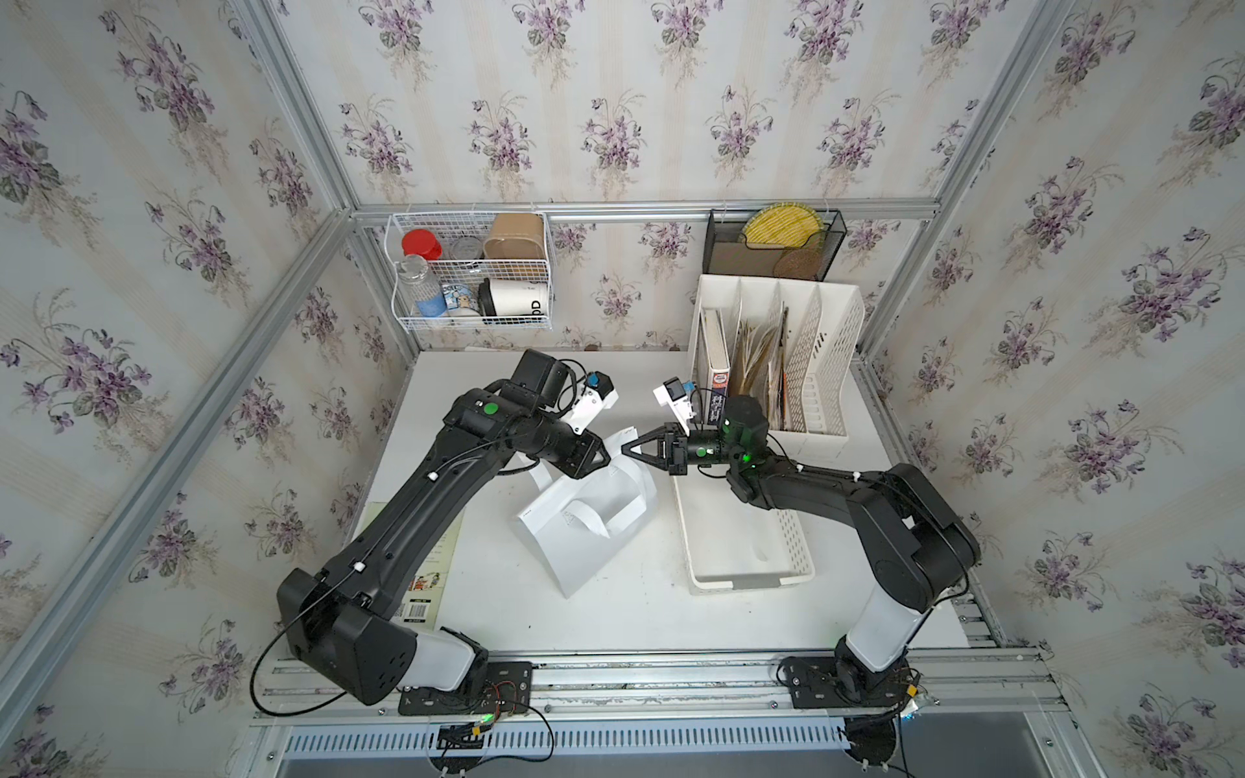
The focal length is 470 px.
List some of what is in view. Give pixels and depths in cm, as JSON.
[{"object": "purple white spine book", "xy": [714, 336], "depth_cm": 90.8}, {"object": "white black paper cup", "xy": [510, 297], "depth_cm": 94.1}, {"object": "clear plastic water bottle", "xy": [423, 293], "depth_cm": 92.7}, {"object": "brown cardboard box", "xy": [515, 235], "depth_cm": 88.9}, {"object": "red lidded jar", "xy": [415, 242], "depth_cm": 92.8}]
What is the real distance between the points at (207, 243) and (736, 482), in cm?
82.3
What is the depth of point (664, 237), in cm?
104.9
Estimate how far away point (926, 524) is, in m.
0.514
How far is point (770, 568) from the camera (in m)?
0.874
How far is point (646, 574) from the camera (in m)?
0.869
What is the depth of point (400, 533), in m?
0.432
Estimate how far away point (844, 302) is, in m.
0.989
